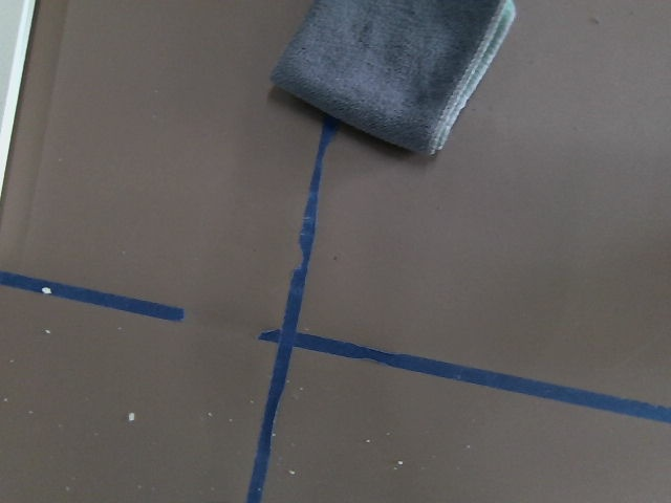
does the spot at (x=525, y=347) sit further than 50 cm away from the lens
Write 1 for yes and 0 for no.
0
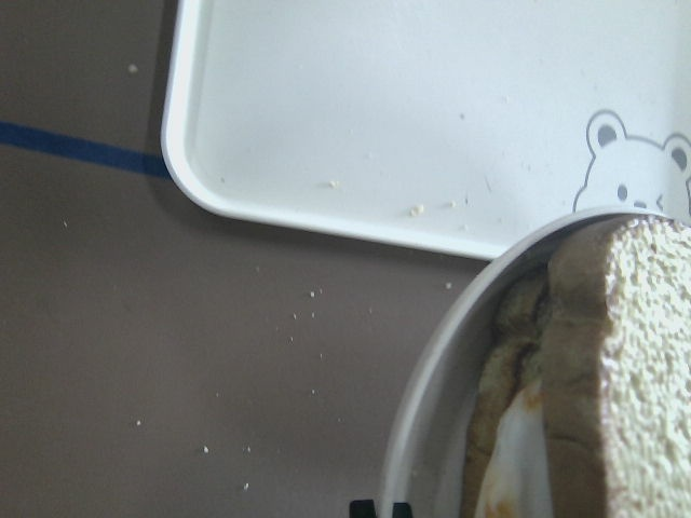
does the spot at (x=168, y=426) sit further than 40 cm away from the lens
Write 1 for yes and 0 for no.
0
